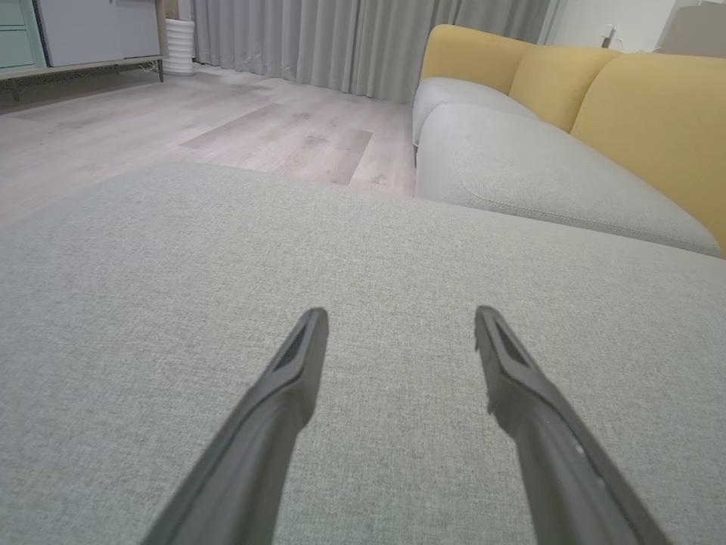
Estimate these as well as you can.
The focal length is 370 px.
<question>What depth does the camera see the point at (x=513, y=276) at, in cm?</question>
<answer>about 30.8 cm</answer>
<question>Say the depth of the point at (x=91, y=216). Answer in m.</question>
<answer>about 0.335 m</answer>
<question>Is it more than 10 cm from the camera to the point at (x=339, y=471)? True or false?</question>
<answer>true</answer>
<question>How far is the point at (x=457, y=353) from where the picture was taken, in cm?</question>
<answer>about 22.9 cm</answer>
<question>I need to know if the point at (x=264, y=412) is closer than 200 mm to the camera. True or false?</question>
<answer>true</answer>
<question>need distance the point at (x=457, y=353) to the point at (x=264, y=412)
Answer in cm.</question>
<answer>about 17.9 cm</answer>
